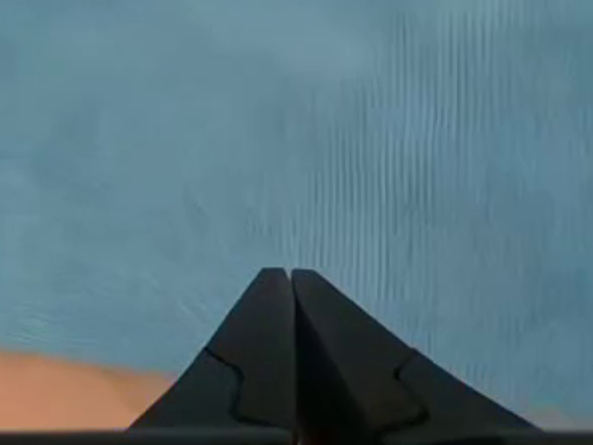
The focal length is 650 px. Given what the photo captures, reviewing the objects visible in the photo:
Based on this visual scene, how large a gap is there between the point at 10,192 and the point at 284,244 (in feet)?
0.33

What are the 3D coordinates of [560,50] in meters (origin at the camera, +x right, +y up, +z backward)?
(0.066, 0.043, -0.166)

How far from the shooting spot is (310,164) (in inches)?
7.22

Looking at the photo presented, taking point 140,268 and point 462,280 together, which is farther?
point 140,268

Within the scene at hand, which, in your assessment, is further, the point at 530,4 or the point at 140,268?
the point at 140,268

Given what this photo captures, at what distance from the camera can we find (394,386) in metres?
0.07

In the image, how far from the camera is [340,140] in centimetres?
18.1

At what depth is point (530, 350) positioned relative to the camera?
0.16 m

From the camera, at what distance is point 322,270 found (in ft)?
0.59

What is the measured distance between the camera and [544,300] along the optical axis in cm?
16.2

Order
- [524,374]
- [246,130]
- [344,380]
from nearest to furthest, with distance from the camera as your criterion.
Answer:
[344,380] < [524,374] < [246,130]

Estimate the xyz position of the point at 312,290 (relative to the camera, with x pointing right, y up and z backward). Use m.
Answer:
(0.002, -0.010, -0.097)

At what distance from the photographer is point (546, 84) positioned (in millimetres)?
167

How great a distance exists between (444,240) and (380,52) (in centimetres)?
5.5

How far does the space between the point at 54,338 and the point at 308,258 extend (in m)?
0.09

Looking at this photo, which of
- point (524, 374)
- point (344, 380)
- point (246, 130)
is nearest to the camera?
point (344, 380)

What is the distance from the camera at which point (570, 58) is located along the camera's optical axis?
0.543 ft

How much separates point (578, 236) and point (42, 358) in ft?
0.52

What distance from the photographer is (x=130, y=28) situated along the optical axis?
20.7 cm

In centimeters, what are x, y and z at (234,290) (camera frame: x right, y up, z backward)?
(-1.8, -1.9, -18.6)

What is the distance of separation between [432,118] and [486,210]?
0.03m

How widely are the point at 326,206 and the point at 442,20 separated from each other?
5.9 cm

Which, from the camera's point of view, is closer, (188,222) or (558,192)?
(558,192)
